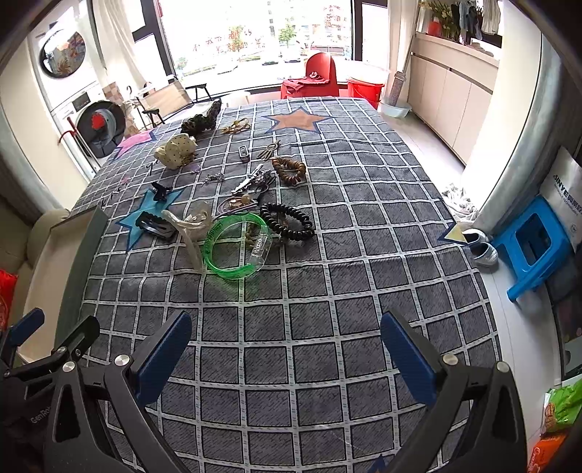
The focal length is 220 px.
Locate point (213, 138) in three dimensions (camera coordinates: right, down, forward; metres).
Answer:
(-0.148, -0.228, 0.408)

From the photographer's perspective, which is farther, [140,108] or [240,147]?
[140,108]

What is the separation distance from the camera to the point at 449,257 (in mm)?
210

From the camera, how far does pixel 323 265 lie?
226 millimetres

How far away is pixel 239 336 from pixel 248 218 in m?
0.127

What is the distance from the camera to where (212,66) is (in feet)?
4.923

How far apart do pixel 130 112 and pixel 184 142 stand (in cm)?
175.7

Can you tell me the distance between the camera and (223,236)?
258 millimetres

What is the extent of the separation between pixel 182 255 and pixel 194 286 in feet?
0.156

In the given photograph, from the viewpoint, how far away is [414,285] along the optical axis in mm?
201

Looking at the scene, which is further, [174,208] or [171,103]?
[171,103]

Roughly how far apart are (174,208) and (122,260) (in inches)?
4.23

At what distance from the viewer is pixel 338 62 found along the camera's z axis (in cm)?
144.1

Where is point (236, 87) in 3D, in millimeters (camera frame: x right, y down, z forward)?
(-469, -1552, 1720)

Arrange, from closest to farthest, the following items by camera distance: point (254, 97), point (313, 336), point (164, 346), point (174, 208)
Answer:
point (164, 346), point (313, 336), point (174, 208), point (254, 97)

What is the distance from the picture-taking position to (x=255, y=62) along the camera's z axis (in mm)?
1530

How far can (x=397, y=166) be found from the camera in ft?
1.020

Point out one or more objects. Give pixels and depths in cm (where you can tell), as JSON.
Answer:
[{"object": "brown bead bracelet", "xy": [288, 170]}, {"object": "dotted scrunchie", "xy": [176, 151], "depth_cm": 34.5}, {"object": "green bangle", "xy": [236, 247]}, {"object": "black barrette", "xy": [155, 226], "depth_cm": 27.7}, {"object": "black coil tie", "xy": [287, 220]}, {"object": "blue stool", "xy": [535, 247]}]
